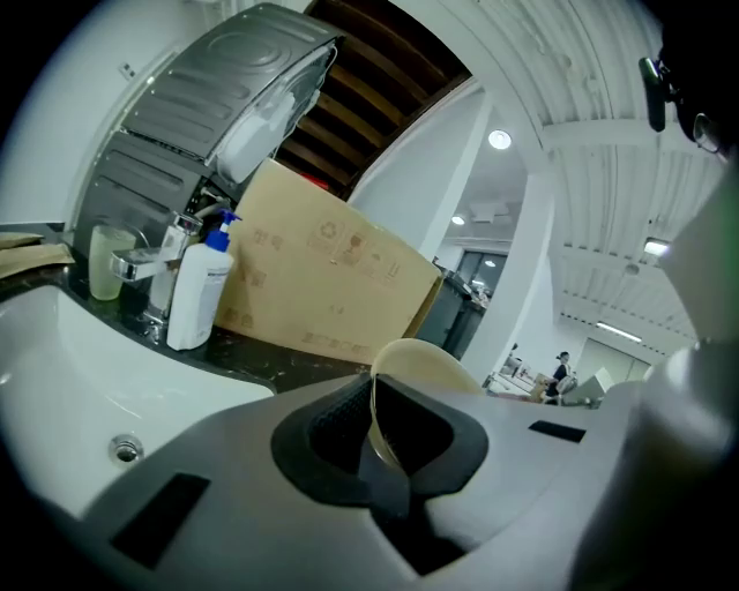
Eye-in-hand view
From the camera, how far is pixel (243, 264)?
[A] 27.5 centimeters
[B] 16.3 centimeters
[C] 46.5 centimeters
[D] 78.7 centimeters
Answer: [A] 27.5 centimeters
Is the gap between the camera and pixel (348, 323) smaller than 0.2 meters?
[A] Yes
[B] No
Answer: [B] No
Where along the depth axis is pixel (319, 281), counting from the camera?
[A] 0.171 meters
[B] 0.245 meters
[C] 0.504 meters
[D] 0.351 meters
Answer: [D] 0.351 meters
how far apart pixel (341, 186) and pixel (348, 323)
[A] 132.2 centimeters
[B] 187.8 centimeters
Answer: [B] 187.8 centimeters
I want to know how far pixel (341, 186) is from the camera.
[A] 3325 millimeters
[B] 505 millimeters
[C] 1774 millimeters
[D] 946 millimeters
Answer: [C] 1774 millimeters
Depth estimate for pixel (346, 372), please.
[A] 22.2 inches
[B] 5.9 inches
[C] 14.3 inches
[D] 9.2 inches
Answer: [C] 14.3 inches
